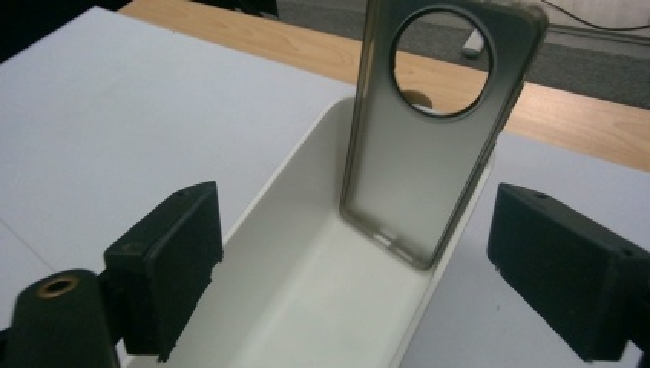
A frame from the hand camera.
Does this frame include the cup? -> nope
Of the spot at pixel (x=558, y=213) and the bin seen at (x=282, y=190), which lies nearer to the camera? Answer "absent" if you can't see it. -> spot at pixel (x=558, y=213)
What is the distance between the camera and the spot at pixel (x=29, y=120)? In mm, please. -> 396
